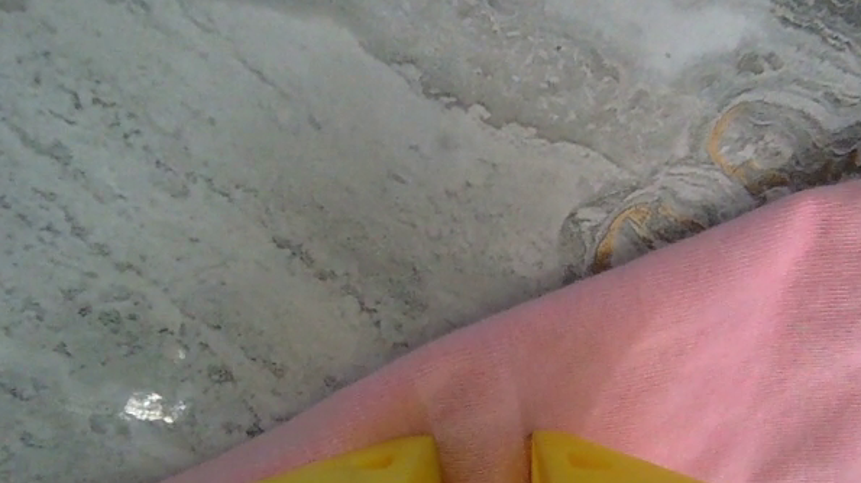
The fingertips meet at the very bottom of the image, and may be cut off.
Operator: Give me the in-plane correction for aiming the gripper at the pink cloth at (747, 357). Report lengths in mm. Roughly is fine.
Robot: 43 to the right, 17 up
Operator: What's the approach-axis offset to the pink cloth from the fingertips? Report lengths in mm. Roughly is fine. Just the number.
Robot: 6
